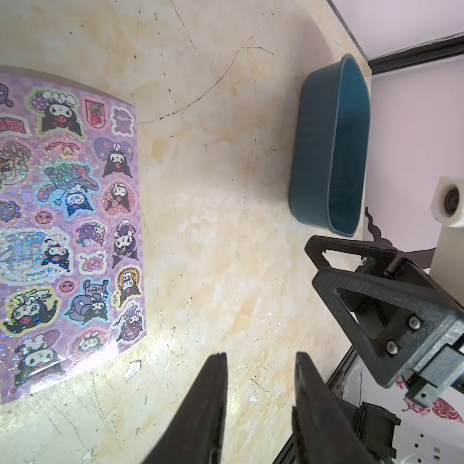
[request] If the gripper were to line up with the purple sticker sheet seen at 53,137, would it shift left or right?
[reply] left
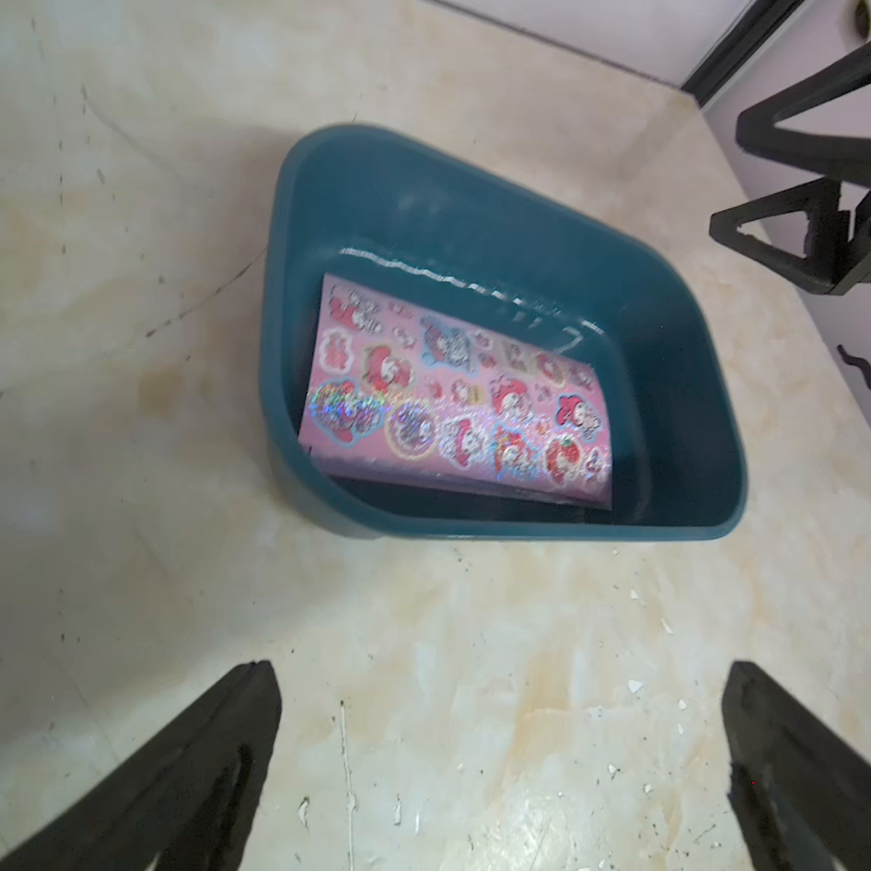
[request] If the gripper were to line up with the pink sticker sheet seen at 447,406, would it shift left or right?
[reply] left
